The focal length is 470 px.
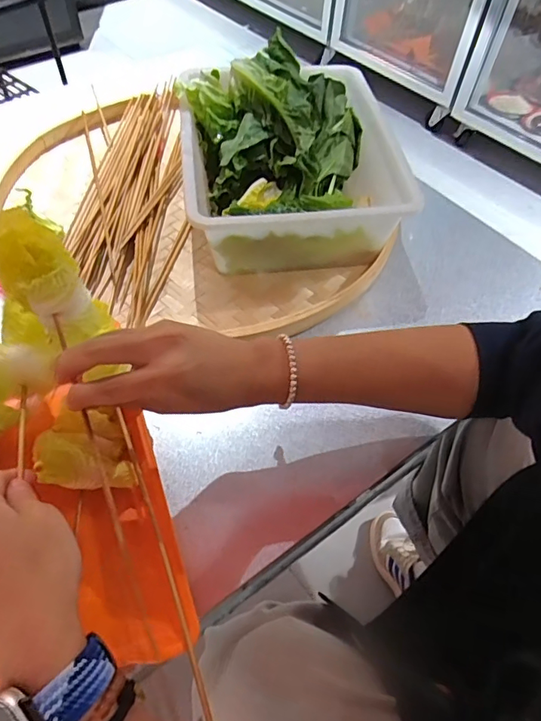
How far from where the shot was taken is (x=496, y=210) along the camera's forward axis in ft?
5.342

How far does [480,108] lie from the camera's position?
5.209ft

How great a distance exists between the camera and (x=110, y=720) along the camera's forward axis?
0.220m

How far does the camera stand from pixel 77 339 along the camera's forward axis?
347 mm

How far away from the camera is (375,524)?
0.887m

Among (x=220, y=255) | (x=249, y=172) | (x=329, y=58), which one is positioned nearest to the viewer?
(x=220, y=255)

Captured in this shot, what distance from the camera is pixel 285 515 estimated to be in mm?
388

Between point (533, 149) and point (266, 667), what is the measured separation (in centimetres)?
172.3

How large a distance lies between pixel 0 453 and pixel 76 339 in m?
0.130

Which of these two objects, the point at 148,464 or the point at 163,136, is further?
the point at 163,136

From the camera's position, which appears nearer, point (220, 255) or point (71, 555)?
point (71, 555)

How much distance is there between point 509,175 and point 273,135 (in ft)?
4.480

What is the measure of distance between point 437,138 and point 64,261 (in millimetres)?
1841

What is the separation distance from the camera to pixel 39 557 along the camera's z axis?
254 millimetres

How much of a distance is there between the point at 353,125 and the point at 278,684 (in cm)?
58.6

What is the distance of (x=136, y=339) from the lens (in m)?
0.280

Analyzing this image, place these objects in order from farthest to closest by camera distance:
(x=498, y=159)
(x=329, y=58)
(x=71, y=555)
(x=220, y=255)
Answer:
(x=329, y=58)
(x=498, y=159)
(x=220, y=255)
(x=71, y=555)

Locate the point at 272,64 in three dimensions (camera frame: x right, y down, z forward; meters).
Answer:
(0.002, -0.371, 0.596)

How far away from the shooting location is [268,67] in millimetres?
589

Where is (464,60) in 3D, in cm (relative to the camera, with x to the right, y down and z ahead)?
(63.6, -98.8, 159.1)

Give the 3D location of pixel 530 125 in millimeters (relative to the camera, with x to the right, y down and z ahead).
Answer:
(834, -757, 1557)

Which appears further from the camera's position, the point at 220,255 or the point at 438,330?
the point at 220,255

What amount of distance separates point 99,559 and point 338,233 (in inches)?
15.04
